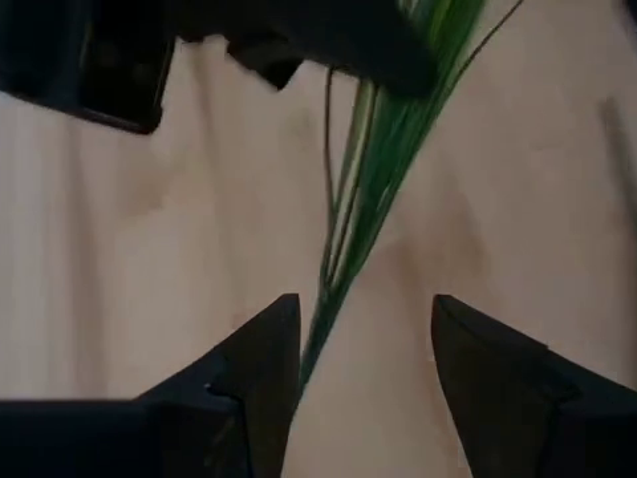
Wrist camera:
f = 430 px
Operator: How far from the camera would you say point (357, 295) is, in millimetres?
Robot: 299mm
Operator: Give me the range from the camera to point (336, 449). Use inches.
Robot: 10.8in
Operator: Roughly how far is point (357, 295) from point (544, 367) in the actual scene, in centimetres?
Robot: 23.3cm
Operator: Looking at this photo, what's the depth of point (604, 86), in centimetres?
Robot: 29.5cm
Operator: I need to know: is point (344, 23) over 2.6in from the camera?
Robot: yes
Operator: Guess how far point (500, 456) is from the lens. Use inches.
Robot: 2.9in
